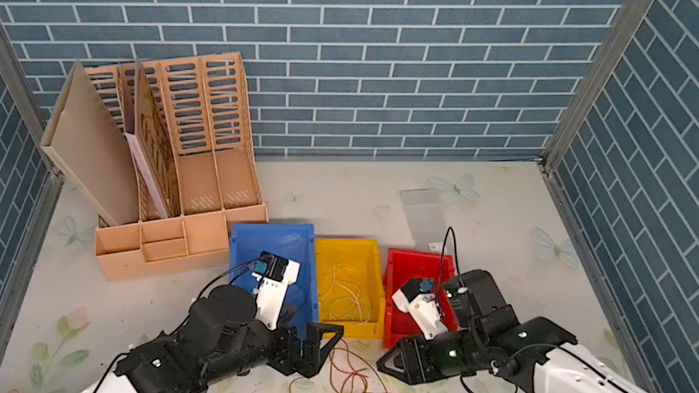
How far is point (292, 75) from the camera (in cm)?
109.5
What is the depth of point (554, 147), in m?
1.24
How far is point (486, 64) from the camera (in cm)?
107.7
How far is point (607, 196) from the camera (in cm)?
107.3
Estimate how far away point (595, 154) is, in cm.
111.6
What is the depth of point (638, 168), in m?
0.98
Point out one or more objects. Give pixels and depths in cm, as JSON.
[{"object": "beige folder board", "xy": [83, 131], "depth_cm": 99.0}, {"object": "peach desk file organizer", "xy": [200, 109], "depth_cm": 111.6}]
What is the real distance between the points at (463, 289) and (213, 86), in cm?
67.4
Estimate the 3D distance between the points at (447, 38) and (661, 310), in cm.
62.5
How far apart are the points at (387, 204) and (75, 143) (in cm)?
65.5
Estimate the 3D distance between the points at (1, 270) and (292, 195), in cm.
61.7
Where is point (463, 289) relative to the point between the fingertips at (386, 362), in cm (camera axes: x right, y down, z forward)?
7.1, -13.8, -14.5
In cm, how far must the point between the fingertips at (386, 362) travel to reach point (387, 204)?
42.1
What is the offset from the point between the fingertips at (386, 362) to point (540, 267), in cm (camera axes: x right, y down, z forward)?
35.9, -12.1, 24.0
